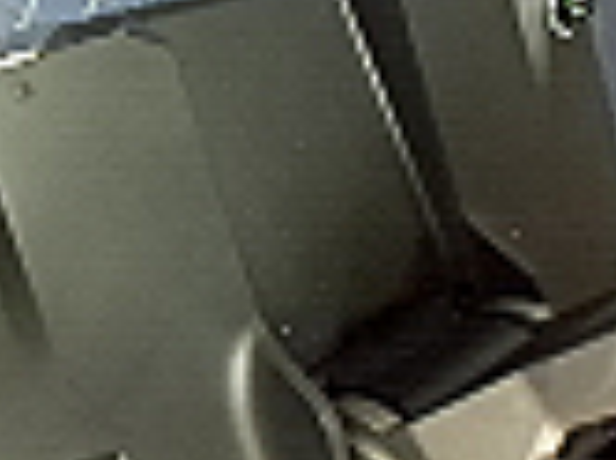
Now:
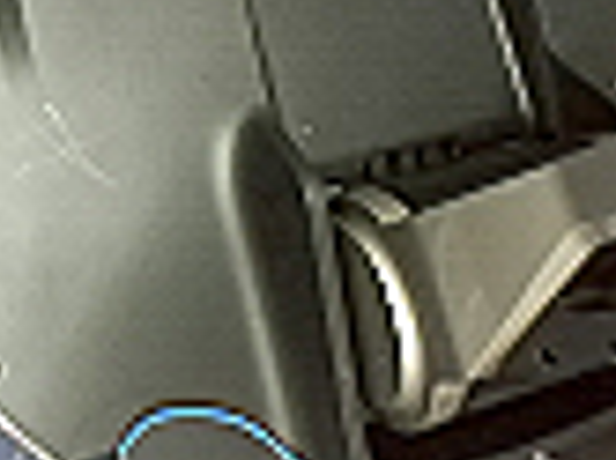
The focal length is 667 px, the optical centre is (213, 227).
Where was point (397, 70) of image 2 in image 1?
[348, 251]
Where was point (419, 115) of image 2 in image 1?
[370, 288]
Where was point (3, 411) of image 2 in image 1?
out of view
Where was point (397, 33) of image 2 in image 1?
[343, 216]
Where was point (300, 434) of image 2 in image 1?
out of view
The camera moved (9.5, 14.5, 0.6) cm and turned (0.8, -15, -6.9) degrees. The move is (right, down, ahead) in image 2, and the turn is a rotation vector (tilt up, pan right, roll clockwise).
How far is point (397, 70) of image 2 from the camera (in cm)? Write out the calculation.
Same point in image 1: (348, 251)
Lens distortion: small
Without the rotation = (348, 251) rotated by (-0.8, 15, 6.9) degrees = (539, 292)
Disparity in y = 292 - 70 = 222 px
Pixels from centre = 292 - 227 = 65 px
Depth = (focal length * move down - pixels from centre * move ahead) / disparity = (667 * 14.5 - 65 * 0.6) / 222 = (9671.5 - 39) / 222 = 9632.5 / 222 = 43.4 cm
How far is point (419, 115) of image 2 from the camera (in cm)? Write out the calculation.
Same point in image 1: (370, 288)
Lens distortion: small
Without the rotation = (370, 288) rotated by (-0.8, 15, 6.9) degrees = (561, 336)
Disparity in y = 336 - 115 = 221 px
Pixels from centre = 336 - 227 = 109 px
Depth = (focal length * move down - pixels from centre * move ahead) / disparity = (667 * 14.5 - 109 * 0.6) / 221 = (9671.5 - 65.4) / 221 = 9606.1 / 221 = 43.5 cm
